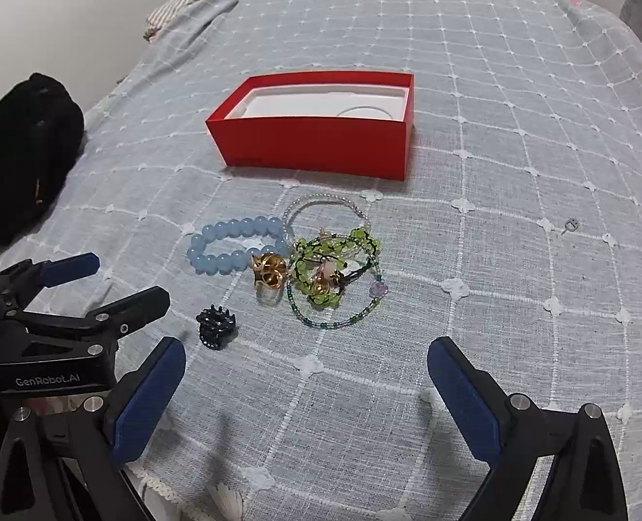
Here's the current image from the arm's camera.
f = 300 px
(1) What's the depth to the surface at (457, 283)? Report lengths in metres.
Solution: Its depth is about 0.172 m.
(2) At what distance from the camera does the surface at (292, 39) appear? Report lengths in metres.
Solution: Somewhere near 0.568 m.
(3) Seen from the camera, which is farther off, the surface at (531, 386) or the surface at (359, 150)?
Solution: The surface at (359, 150) is more distant.
